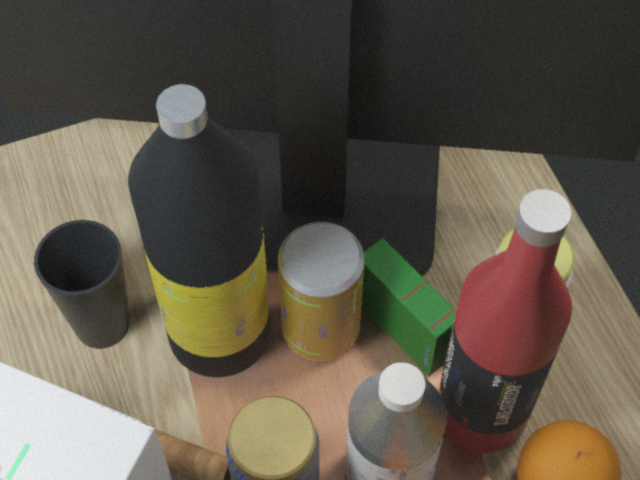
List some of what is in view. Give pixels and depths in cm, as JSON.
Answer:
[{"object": "monitor", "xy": [391, 92], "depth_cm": 88.5}, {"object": "bottle", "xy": [394, 426], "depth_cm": 75.4}]

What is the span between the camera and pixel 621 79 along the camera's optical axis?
0.845 meters

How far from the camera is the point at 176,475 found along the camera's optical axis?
2.916ft

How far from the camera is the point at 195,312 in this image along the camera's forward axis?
2.733 feet

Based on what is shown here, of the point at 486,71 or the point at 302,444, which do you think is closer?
the point at 302,444

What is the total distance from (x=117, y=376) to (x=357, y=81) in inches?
12.41

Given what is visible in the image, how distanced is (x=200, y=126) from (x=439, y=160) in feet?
1.313

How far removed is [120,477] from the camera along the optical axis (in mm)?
654

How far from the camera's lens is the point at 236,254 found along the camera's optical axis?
0.778m

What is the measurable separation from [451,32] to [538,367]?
0.824 feet

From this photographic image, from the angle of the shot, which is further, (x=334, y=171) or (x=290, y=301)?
(x=334, y=171)

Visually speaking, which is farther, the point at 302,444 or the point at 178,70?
the point at 178,70

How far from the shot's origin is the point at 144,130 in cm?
106.6

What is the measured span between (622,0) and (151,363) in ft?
1.550

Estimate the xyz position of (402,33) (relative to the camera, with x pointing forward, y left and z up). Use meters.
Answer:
(0.826, -0.061, 0.153)

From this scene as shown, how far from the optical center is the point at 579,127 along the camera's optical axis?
2.951ft

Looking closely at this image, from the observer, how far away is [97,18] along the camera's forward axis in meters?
0.845

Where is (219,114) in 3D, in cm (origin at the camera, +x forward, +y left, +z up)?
(93.3, 8.4, 10.5)
